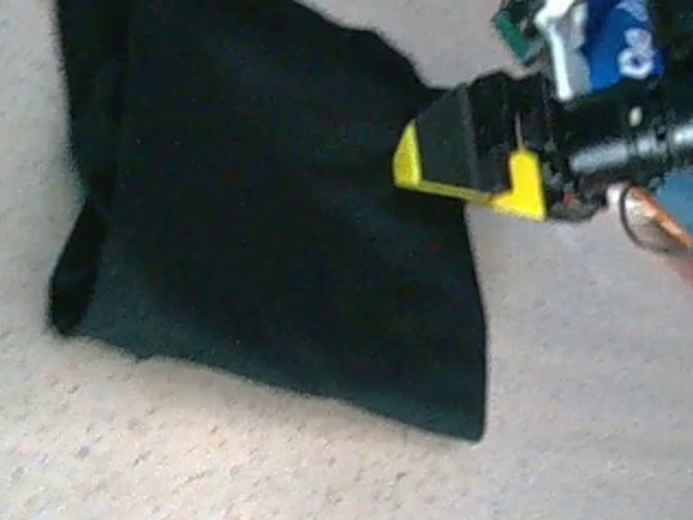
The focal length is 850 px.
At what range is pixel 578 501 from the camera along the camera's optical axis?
550mm

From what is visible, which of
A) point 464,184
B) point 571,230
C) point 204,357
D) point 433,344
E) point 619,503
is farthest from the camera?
point 571,230

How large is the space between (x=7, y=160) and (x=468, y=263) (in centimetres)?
27.5

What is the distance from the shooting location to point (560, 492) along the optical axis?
0.543 m

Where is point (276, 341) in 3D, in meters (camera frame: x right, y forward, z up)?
(-0.035, 0.434, -0.042)

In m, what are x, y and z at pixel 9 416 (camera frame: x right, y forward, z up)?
(-0.137, 0.360, -0.065)

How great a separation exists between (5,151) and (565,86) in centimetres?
29.2

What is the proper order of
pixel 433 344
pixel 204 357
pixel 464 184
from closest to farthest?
pixel 204 357 < pixel 464 184 < pixel 433 344

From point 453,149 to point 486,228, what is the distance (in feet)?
0.535

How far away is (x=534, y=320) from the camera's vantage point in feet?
1.975

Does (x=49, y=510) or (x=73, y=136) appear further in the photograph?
(x=73, y=136)

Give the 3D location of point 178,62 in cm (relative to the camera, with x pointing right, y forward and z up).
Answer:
(-8.8, 47.2, 10.5)

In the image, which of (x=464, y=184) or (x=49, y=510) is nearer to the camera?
(x=49, y=510)

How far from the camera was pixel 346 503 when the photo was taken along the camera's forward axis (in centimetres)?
43.9

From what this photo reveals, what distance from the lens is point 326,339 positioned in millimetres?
458

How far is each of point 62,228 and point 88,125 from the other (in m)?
0.054

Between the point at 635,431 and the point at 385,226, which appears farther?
the point at 635,431

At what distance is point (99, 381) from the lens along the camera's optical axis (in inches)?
15.31

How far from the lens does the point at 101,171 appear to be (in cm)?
41.9

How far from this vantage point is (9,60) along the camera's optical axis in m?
0.432

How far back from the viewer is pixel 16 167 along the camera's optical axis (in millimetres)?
410

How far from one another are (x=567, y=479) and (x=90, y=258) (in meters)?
0.338

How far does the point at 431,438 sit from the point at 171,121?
0.747 ft
